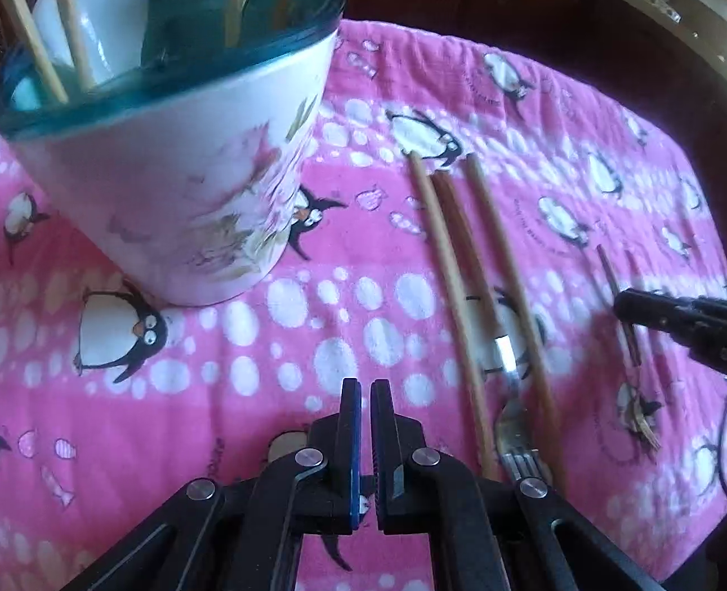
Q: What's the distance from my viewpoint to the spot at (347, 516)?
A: The depth is 2.5 inches.
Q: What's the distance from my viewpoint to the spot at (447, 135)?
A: The depth is 9.2 inches.
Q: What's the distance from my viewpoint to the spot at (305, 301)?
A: The depth is 6.2 inches.
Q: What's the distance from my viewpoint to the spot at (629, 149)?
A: The depth is 10.6 inches.
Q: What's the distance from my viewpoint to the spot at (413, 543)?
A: The depth is 4.5 inches.
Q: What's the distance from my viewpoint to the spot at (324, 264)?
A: The depth is 6.6 inches.
